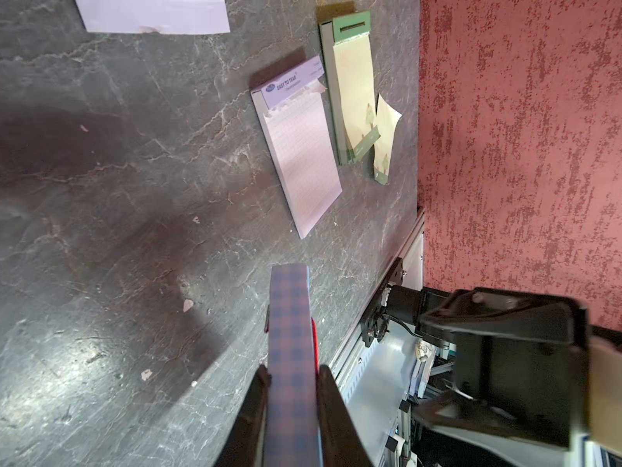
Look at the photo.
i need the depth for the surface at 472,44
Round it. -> Estimated at 55cm.
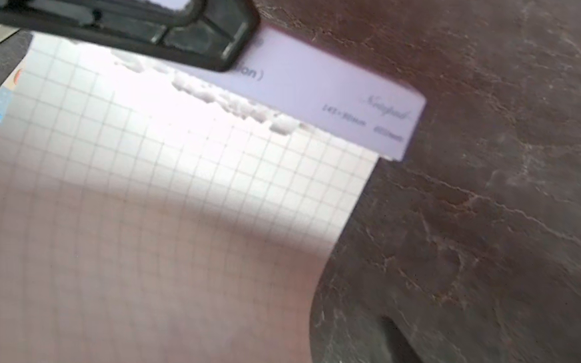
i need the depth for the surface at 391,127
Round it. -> Estimated at 11cm.
